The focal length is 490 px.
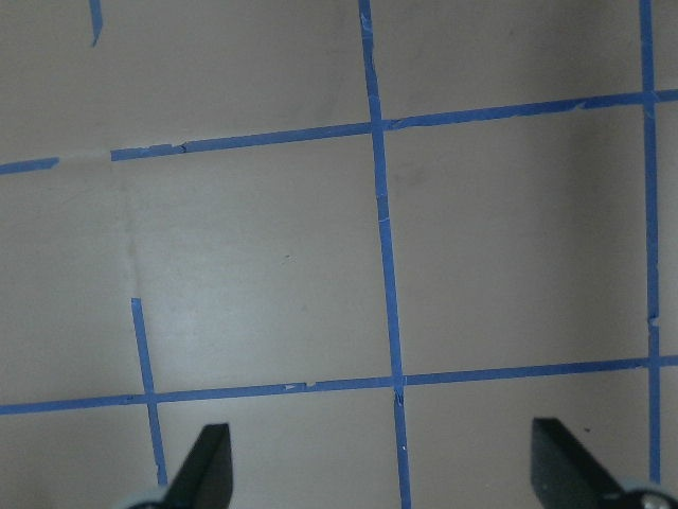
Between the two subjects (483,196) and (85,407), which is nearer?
(483,196)

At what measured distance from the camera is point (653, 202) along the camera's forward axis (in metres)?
0.44

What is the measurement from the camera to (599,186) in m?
0.44

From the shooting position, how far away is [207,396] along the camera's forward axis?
19.16 inches

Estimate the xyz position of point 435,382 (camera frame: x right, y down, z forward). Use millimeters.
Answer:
(91, 122, 472)

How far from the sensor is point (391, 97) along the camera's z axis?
0.44 m

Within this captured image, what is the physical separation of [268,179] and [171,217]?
10.0 cm

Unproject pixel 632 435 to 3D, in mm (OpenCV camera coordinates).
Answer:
(278, 172, 467)

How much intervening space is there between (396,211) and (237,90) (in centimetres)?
18.1

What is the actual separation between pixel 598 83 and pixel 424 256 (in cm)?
21.2

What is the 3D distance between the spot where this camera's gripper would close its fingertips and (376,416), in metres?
0.34

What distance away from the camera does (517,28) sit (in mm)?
426

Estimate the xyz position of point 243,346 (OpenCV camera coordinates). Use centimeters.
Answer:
(-9.5, 8.9, 47.9)

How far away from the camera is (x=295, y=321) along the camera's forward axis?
47.2 cm

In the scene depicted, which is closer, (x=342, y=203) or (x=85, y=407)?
(x=342, y=203)

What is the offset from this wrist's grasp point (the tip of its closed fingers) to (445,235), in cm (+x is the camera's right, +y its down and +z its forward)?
(8.4, -7.5, 29.3)

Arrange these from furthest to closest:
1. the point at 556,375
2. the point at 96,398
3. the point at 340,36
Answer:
the point at 96,398
the point at 556,375
the point at 340,36

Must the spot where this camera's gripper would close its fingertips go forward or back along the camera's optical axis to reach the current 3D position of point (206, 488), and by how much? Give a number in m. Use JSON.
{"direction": "back", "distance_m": 0.040}

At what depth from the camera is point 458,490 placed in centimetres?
48.5

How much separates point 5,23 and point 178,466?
1.490 feet

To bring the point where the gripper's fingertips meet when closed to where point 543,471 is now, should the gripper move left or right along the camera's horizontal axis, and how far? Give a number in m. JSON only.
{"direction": "right", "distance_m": 0.044}

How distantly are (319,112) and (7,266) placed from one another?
340mm

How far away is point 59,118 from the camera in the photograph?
0.46m

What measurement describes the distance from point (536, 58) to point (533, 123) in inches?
2.17

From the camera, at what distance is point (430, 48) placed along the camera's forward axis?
433mm

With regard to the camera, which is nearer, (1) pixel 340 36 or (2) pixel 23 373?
(1) pixel 340 36

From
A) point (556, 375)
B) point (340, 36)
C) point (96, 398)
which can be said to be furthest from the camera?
point (96, 398)
